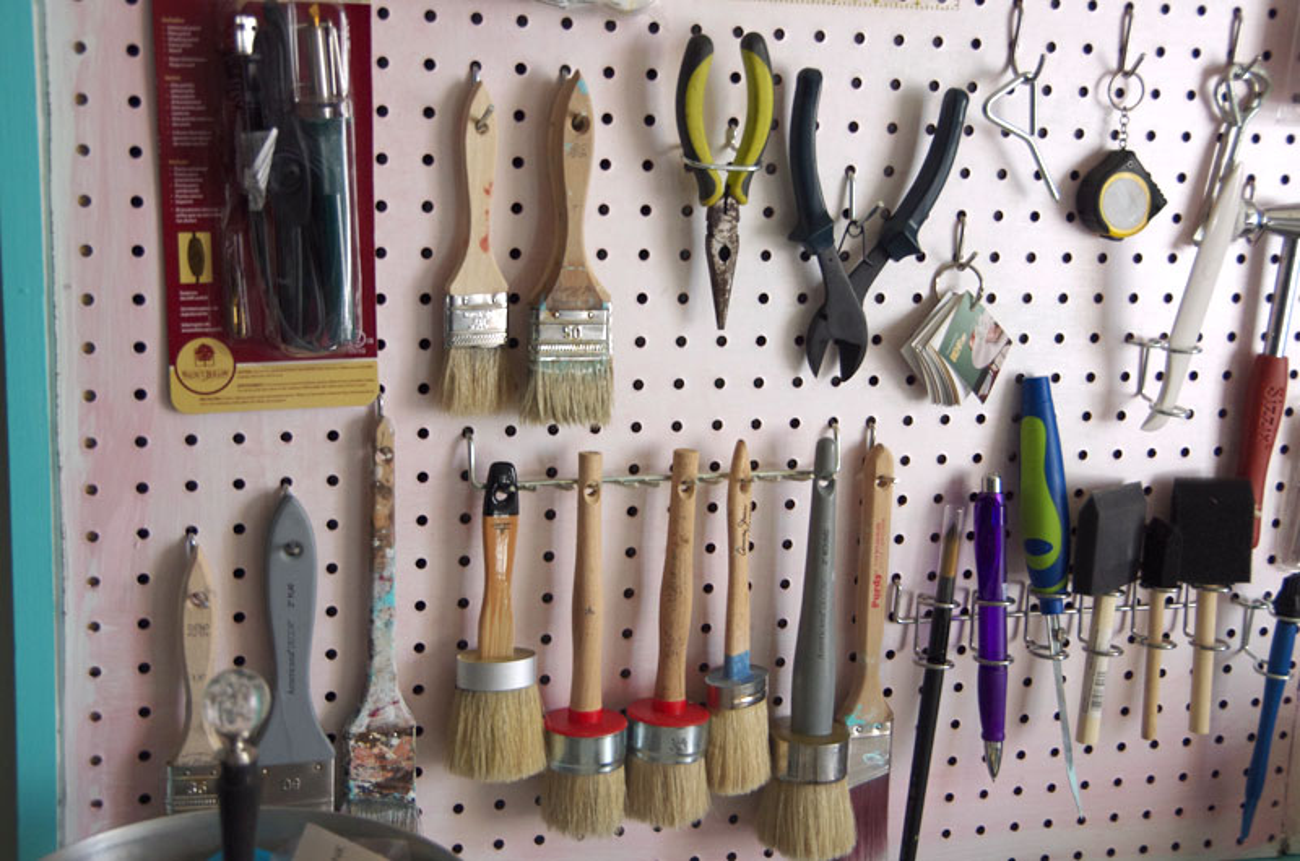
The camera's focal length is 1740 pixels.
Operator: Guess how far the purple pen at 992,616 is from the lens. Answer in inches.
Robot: Close to 38.5 inches.
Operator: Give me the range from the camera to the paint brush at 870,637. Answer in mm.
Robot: About 972 millimetres.
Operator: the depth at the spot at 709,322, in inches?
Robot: It's roughly 37.2 inches from the lens.
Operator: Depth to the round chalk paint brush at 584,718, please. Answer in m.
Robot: About 0.927 metres from the camera.
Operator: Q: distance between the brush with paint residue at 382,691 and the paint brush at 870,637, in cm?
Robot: approx 27.1 centimetres
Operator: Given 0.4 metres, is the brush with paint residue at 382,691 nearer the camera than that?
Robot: Nope.
